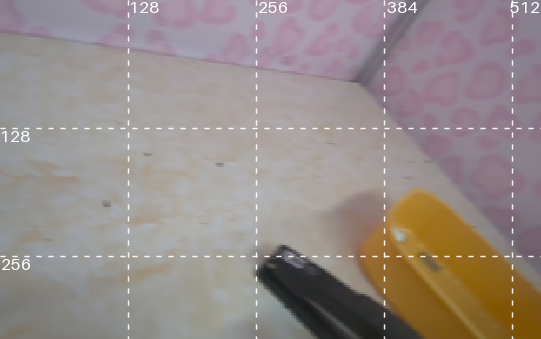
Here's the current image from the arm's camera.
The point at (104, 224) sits 25.0 centimeters from the camera.
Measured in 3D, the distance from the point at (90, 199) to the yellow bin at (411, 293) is 34.0 centimeters.
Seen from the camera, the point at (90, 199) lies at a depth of 25.9 centimeters.
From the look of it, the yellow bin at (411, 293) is 32.5 centimeters from the camera.
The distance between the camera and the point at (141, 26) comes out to 47.4 centimeters.
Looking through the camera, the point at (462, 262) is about 42.8 centimeters away.
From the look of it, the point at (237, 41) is 59.3 centimeters from the camera.
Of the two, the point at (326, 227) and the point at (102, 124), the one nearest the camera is the point at (102, 124).
